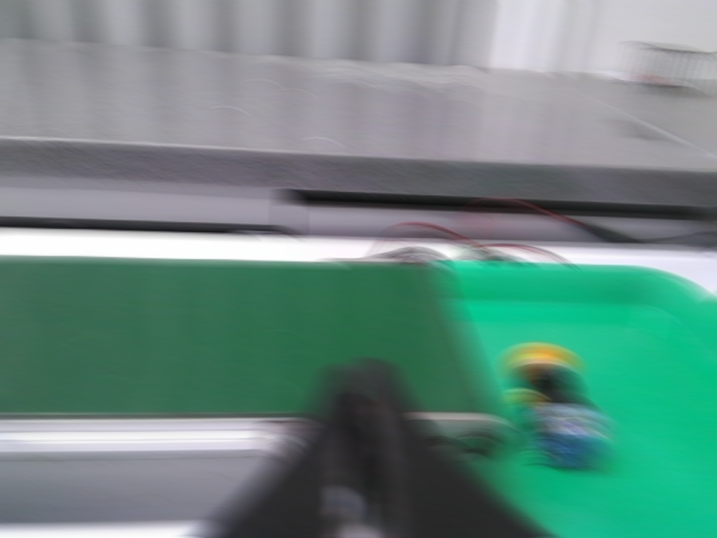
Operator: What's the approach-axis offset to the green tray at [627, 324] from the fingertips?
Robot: 31.8 cm.
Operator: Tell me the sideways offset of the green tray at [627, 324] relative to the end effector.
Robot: Approximately 22.2 cm to the right.
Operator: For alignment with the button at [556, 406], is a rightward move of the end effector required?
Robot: yes
